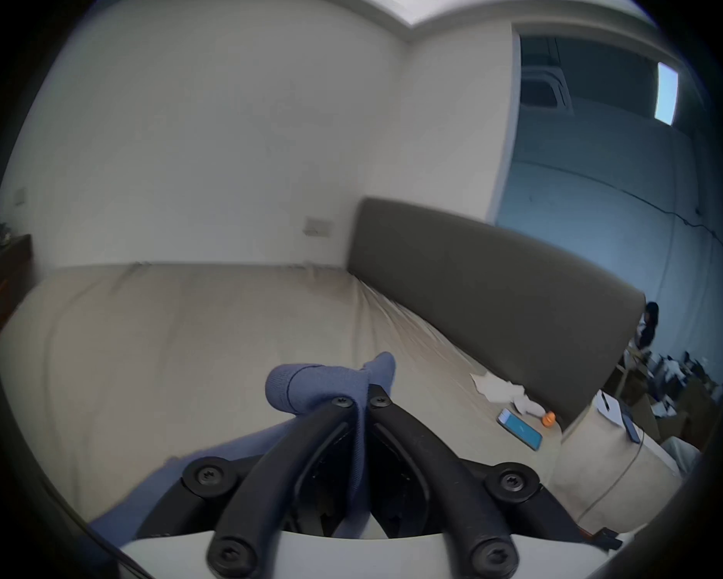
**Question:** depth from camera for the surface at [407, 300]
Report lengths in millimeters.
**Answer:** roughly 1135 millimeters

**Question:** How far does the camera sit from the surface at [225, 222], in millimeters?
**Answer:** roughly 908 millimeters

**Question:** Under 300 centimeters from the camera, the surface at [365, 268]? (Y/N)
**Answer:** Y

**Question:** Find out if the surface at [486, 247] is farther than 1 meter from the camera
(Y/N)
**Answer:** N

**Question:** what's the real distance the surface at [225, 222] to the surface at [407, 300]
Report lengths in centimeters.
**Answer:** roughly 100.6 centimeters

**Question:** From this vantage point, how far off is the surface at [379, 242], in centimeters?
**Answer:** roughly 129.2 centimeters

